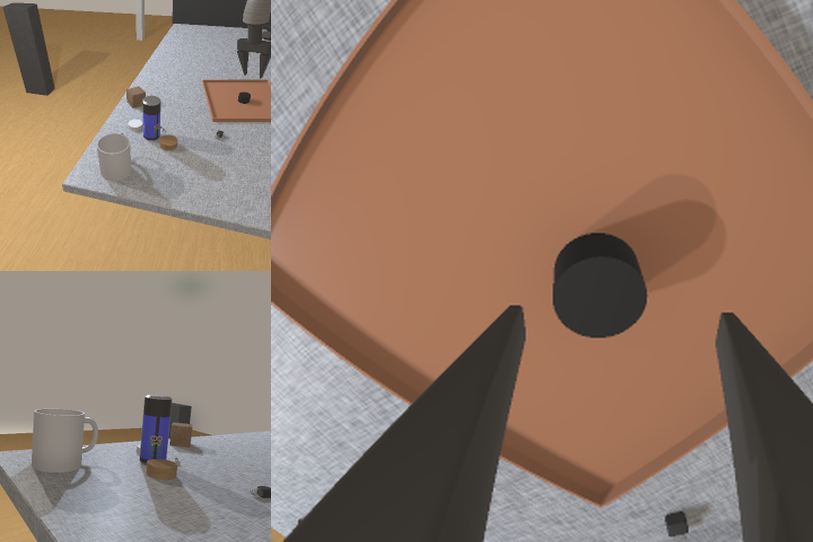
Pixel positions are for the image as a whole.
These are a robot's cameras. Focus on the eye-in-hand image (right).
How far is the plug near (676,526) from me, looking through this camera? Roughly is fine. Use a full sentence.
Answer: The plug near (676,526) has a depth from the camera of 0.31 m.
How far away from the viewer does the tray near (550,143) sit? Roughly is fine. Use a full sentence.
Answer: From where the picture was taken, the tray near (550,143) is about 0.19 m away.
Please report the distance between the lens and the surface at (501,496). Roughly is fine. Use a full sentence.
Answer: From the lens, the surface at (501,496) is about 0.31 m away.
Depth estimate for the cap near (599,286), please. Roughly is fine. Use a full sentence.
Answer: In this image, the depth of the cap near (599,286) is roughly 0.19 m.
Tell me the distance from the viewpoint to the surface at (365,15). Roughly is fine. Tell me briefly.
Answer: The camera depth at the surface at (365,15) is 0.17 m.
Which has the lower depth value, the surface at (620,510) or the surface at (622,136)? Use a full sentence.
Answer: Comparing the surface at (620,510) with the surface at (622,136), the nearer to the camera is the surface at (622,136).
